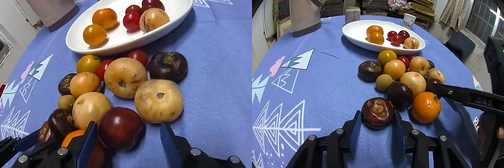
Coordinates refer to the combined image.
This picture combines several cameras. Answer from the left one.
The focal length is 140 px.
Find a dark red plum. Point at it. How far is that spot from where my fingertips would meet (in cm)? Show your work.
Where the fingertips would meet: at (129, 128), depth: about 12.9 cm
Dark red plum: at (122, 128), depth: about 11.0 cm
Forward = object depth - fingertip depth = 11.0 - 12.9 = -1.9 cm
Right of the fingertips: about -0.6 cm
Down from the fingertips: about -0.6 cm
Straight-line distance = sqrt(forward^2 + right^2 + down^2) = sqrt((-1.9)^2 + (-0.6)^2 + (-0.6)^2) = 2.1 cm
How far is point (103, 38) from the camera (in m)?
0.22
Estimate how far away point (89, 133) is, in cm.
9.7
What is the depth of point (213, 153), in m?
0.10
